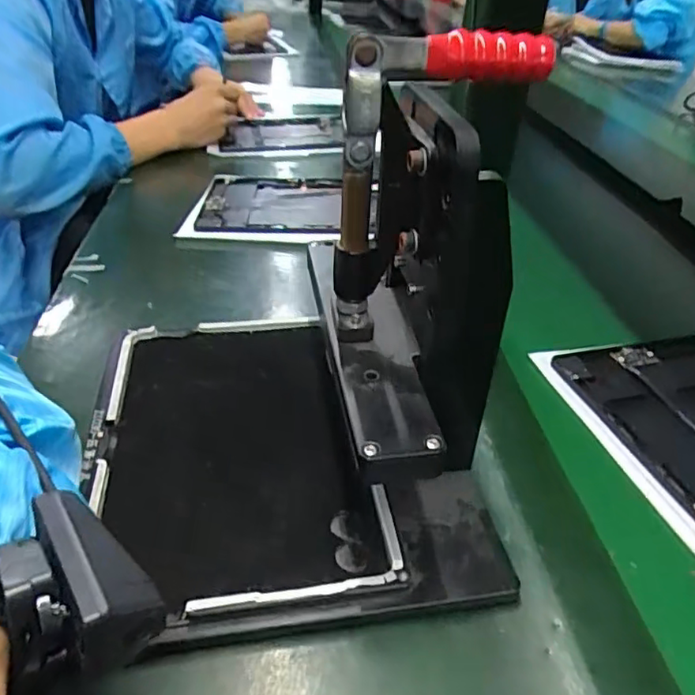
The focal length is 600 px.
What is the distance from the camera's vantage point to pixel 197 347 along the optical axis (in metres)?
0.473

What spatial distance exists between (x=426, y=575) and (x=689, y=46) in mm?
2369

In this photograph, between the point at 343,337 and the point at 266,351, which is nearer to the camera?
the point at 343,337

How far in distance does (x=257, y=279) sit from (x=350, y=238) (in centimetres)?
29.4

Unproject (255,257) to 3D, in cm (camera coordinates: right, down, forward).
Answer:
(-9.8, -9.6, 63.7)

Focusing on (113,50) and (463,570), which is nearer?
(463,570)

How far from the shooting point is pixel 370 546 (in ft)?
1.080

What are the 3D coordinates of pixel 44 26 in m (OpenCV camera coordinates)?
(-0.386, -0.409, 0.761)

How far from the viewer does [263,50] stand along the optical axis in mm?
1511

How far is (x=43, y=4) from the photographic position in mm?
761

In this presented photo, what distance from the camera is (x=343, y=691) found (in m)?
0.280

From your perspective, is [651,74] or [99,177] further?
[651,74]

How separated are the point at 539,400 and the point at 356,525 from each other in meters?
0.197

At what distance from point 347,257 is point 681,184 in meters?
1.317

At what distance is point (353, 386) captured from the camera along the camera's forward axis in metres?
0.312

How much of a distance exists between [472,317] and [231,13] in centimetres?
154.8

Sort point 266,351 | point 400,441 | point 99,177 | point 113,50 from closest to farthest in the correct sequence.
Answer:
point 400,441
point 266,351
point 99,177
point 113,50

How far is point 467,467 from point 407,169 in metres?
0.191

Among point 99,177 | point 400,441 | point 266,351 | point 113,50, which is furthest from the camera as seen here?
point 113,50

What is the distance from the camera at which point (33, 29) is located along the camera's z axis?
74.6 centimetres

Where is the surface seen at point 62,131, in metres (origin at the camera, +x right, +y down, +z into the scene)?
(-0.372, -0.282, 0.781)

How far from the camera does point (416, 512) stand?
1.147ft

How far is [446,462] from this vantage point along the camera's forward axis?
1.218 feet
